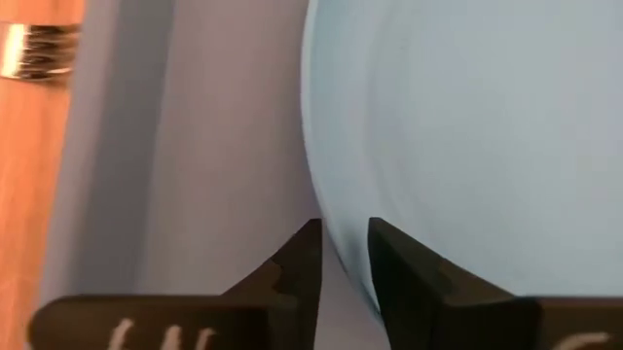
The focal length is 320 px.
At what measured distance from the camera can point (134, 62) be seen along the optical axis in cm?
12.3

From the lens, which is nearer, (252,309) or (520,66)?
(252,309)

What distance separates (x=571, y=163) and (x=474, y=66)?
6.2 centimetres

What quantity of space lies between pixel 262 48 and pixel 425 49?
71 mm

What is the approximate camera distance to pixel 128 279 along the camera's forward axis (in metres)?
0.118

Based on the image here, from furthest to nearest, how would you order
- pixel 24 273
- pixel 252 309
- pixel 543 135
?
1. pixel 543 135
2. pixel 24 273
3. pixel 252 309

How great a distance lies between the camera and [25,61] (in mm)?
118

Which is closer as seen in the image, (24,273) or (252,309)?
(252,309)

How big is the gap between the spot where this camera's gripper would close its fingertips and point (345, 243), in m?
0.011

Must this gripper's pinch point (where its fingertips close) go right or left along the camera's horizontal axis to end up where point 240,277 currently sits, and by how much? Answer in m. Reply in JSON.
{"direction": "left", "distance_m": 0.038}

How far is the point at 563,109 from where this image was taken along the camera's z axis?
5.52 inches

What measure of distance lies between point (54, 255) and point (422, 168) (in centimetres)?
14.8

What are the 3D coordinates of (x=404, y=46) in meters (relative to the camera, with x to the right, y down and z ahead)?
(0.040, -0.056, 0.136)

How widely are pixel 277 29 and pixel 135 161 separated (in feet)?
0.256

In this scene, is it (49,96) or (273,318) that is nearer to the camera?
(273,318)

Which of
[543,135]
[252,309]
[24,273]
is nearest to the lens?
[252,309]

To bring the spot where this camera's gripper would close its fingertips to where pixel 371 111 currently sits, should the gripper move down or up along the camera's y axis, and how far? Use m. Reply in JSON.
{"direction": "up", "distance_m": 0.046}

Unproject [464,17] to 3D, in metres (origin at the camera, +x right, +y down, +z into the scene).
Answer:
(0.068, -0.071, 0.138)

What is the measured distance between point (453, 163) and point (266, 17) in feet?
0.330

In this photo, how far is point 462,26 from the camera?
139 mm

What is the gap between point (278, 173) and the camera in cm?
12.6

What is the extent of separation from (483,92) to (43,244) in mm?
188

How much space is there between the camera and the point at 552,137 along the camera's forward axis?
13.9 centimetres

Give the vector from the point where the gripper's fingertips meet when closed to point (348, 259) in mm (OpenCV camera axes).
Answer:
(3, 13, 8)

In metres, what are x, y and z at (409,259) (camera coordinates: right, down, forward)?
(0.023, 0.019, 0.073)

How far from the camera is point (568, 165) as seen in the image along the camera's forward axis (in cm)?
13.9

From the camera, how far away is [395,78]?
0.135 metres
